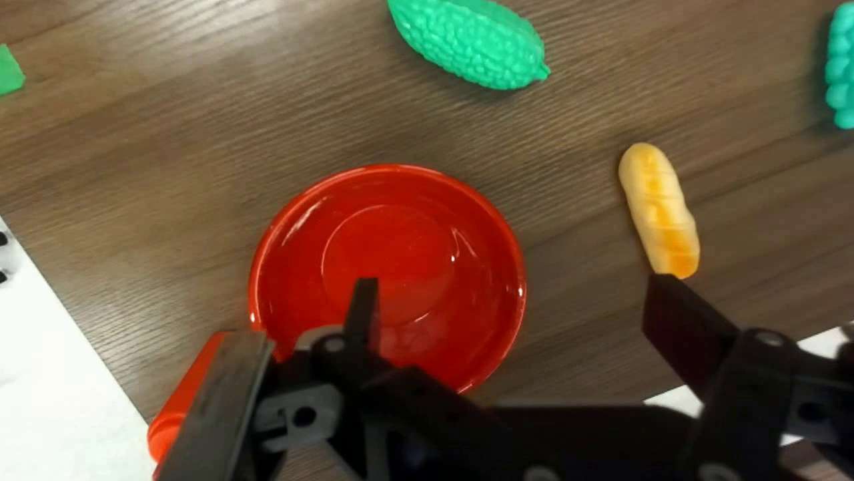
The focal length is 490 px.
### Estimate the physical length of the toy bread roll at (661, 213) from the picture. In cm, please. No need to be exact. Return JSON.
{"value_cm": 10}

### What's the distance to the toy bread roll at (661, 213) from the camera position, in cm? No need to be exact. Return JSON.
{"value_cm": 32}

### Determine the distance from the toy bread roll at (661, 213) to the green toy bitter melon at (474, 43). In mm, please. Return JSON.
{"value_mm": 166}

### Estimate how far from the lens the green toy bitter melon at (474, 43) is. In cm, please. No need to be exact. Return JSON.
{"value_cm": 26}

